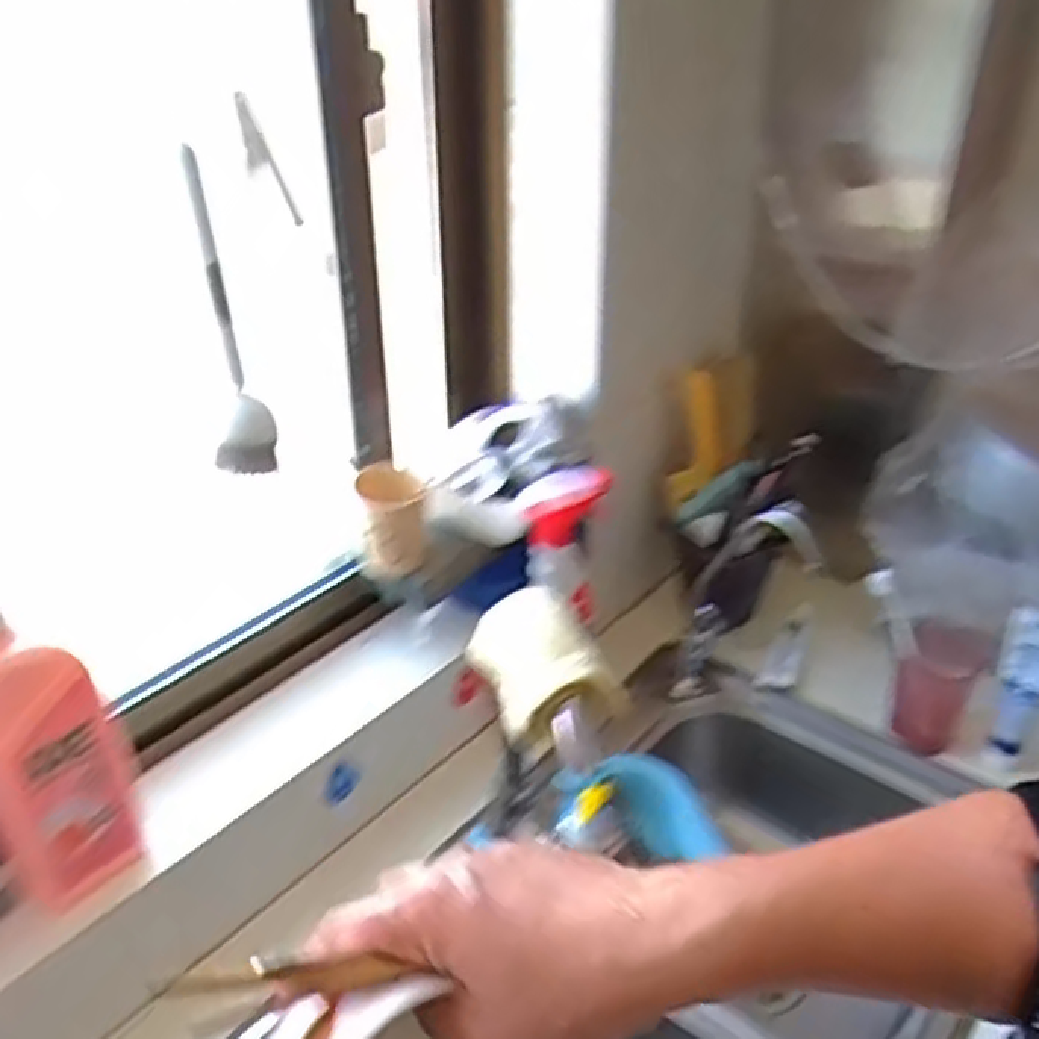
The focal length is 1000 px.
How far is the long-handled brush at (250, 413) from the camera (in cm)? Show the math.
Opposite edges: (194, 152), (230, 473)
Actual span parallel to the image plane ≈ 23.2 cm
Span in pixels = √((230 - 194)² + (473 - 152)²) = 323 px
Distance from the camera = focal length · actual span / span in pixels = 1000 · 23.2 / 323 = 71.8 cm
